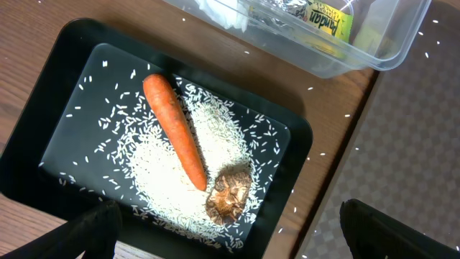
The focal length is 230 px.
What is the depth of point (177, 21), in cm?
27.0
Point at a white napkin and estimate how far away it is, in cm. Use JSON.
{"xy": [223, 14], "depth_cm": 24.2}
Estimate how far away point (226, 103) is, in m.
0.272
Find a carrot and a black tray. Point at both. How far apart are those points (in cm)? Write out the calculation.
Carrot: at (159, 92), depth ≈ 23.8 cm
Black tray: at (90, 43), depth ≈ 25.2 cm
Difference in the image plane ≈ 9.7 cm
Depth difference = 25.2 - 23.8 = 1.4 cm
Straight-line distance = √(difference in the image plane² + depth difference²) = √(9.7² + 1.4²) = 9.8 cm
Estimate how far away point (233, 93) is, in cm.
25.9
